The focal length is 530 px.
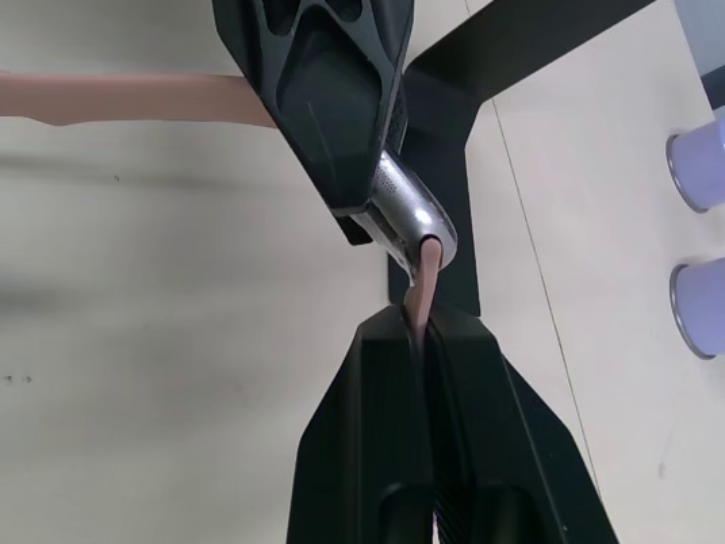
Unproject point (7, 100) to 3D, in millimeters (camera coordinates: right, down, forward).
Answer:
(-59, -29, 86)

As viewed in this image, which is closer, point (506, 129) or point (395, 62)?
point (395, 62)

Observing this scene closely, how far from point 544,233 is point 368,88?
260 millimetres

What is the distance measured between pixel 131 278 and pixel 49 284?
23 mm

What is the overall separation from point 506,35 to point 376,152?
18.5 centimetres

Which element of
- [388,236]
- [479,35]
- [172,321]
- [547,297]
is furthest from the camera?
[547,297]

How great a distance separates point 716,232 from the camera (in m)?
0.49

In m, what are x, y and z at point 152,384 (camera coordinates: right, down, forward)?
(-0.063, 0.034, 0.156)

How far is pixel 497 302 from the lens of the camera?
271 mm

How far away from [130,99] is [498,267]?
225 millimetres

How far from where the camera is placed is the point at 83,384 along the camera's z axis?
0.477 feet

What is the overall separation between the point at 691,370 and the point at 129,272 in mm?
388

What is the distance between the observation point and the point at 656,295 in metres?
0.38

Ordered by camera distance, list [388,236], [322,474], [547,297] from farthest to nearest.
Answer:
1. [547,297]
2. [388,236]
3. [322,474]

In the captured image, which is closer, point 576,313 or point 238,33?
point 238,33

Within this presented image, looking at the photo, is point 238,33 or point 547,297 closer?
point 238,33

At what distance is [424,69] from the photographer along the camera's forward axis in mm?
254

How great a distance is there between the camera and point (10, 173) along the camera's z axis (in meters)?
0.15

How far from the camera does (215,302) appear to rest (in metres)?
0.17

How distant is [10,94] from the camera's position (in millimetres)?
85

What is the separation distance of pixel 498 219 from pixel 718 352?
0.24 metres

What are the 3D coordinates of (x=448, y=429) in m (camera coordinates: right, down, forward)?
(0.011, 0.020, 0.066)

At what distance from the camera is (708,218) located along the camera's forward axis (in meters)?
0.48
